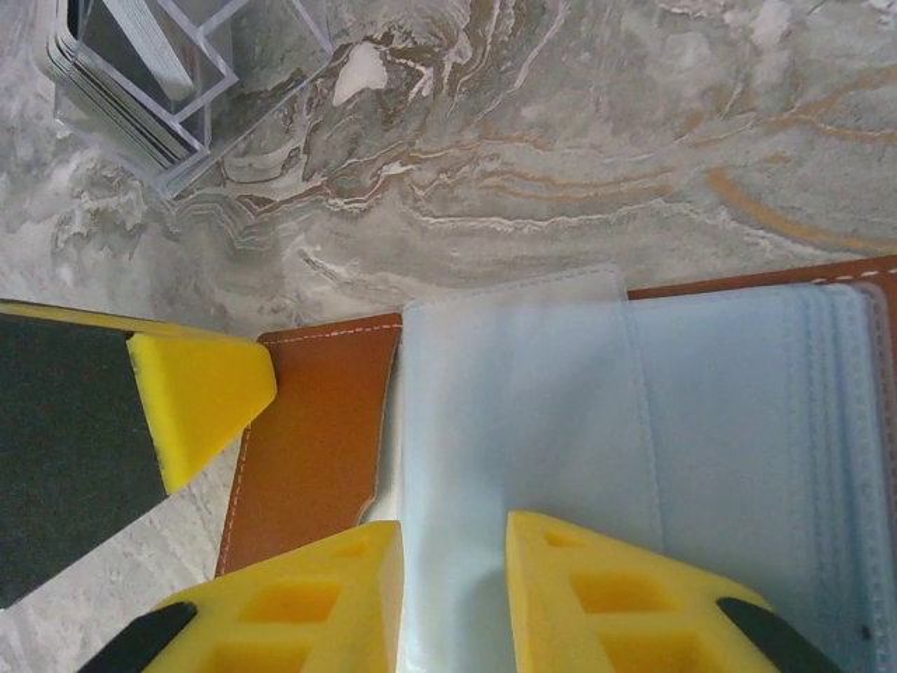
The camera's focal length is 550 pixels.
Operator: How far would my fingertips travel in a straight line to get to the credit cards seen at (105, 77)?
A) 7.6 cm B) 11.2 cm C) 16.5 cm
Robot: C
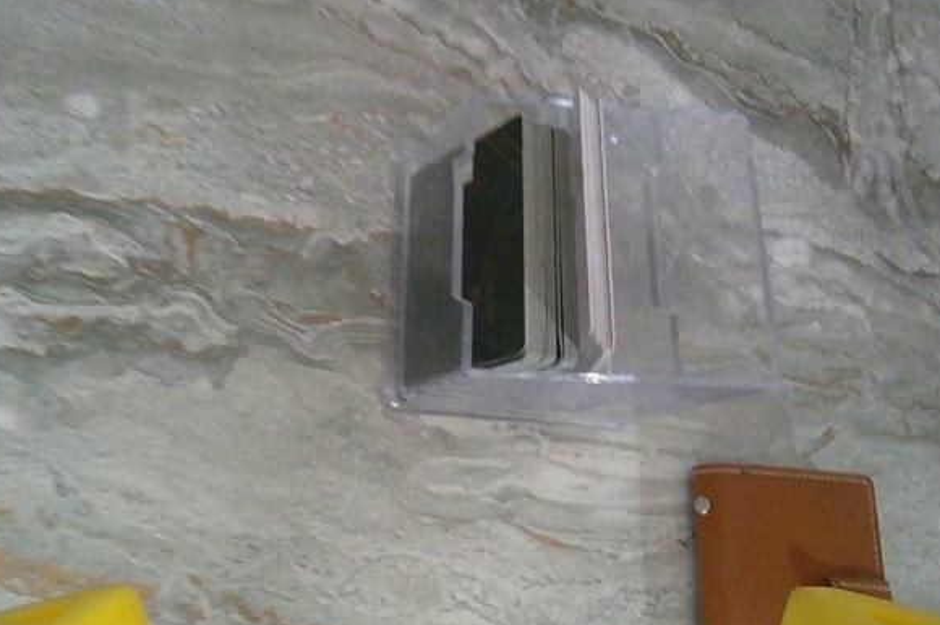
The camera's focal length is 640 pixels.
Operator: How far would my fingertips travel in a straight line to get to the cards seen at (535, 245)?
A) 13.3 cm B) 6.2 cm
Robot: A
